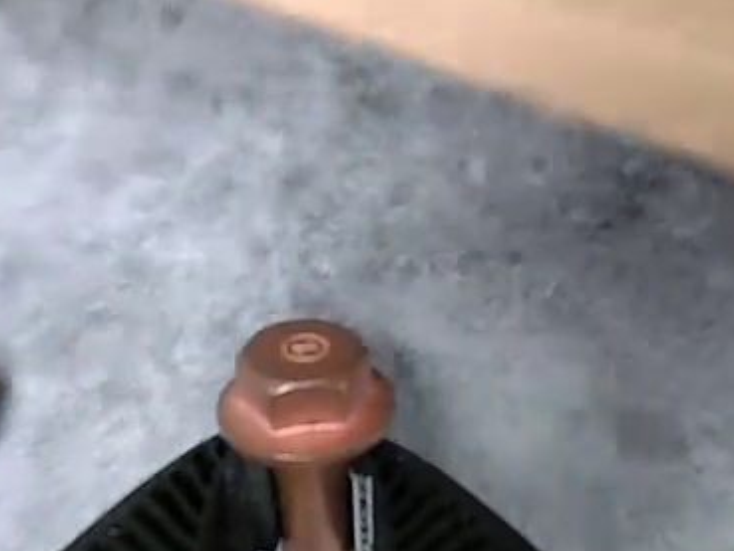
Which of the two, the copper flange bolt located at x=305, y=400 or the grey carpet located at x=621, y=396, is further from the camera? the grey carpet
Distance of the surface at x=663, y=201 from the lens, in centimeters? approx. 13.4 cm
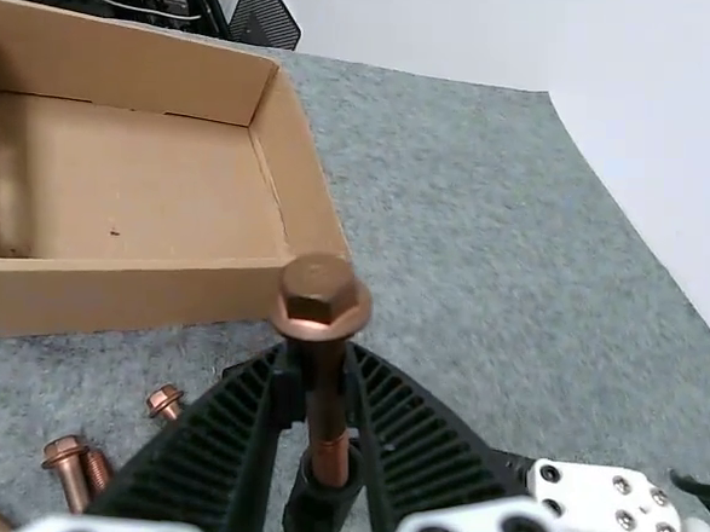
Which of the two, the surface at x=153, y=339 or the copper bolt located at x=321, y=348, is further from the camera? the surface at x=153, y=339
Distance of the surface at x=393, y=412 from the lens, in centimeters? approx. 10.2 cm
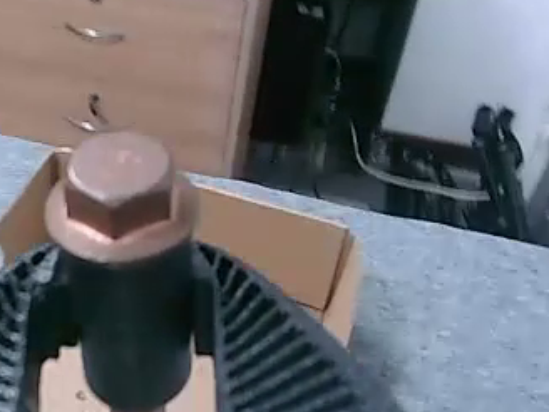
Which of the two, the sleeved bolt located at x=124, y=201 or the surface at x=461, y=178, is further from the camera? the surface at x=461, y=178
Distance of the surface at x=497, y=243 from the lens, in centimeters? approx. 52.7 cm
